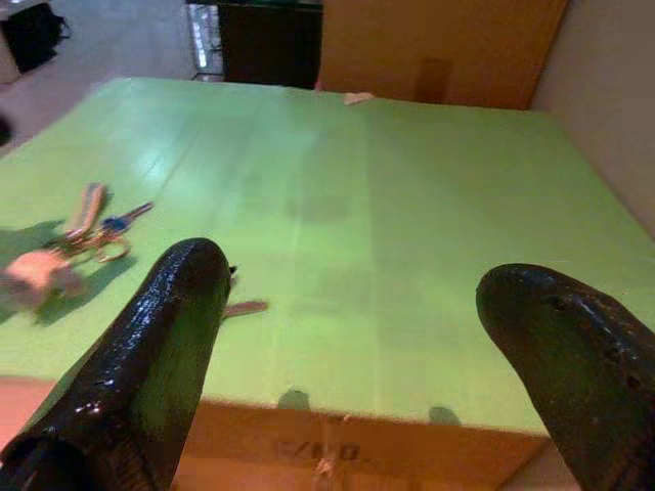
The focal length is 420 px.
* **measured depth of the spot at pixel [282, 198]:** 39.1 cm
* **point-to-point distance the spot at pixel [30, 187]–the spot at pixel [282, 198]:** 22.7 cm
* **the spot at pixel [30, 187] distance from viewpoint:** 37.7 cm
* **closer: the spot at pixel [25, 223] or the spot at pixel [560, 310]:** The spot at pixel [560, 310]
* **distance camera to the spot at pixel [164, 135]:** 46.8 cm
